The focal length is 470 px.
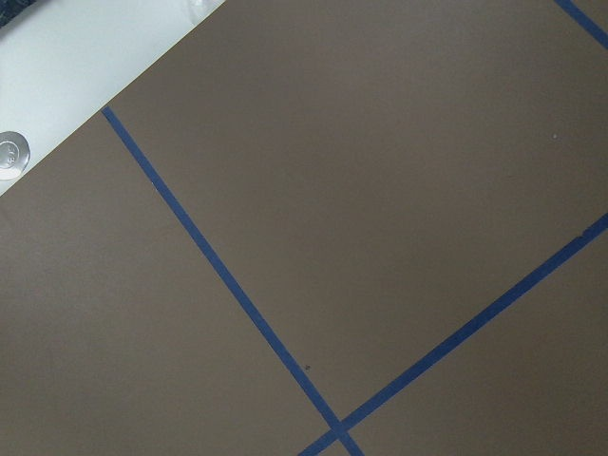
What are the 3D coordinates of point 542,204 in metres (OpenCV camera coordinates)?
(0.178, -0.021, 0.396)

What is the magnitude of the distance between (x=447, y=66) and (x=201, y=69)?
24.6 centimetres

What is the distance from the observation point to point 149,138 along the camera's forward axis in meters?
0.469

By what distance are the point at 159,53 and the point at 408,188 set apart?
0.402 meters

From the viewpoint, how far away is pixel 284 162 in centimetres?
44.1

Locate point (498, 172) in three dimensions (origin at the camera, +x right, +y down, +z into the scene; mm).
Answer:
(143, -50, 406)

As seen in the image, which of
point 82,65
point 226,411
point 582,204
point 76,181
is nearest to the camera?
point 582,204

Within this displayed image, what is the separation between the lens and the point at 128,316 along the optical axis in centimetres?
44.4

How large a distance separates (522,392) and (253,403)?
0.762ft

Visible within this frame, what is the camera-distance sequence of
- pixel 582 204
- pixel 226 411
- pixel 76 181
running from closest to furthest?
1. pixel 582 204
2. pixel 226 411
3. pixel 76 181

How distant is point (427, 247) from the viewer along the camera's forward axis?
40.7 cm

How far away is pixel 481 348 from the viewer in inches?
15.25

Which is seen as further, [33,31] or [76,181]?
[33,31]

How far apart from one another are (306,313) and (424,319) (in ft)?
0.344

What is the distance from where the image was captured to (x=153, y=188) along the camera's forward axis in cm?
46.0

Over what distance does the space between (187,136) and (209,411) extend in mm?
266

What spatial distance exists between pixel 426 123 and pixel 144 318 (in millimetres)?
324

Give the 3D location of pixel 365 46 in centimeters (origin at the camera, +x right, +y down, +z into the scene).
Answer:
(2.7, -17.7, 44.5)

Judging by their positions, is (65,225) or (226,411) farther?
(65,225)

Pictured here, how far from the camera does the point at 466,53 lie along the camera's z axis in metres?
0.427

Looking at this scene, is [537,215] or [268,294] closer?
[537,215]

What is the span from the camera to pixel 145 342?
0.438m

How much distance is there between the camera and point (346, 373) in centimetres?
40.3
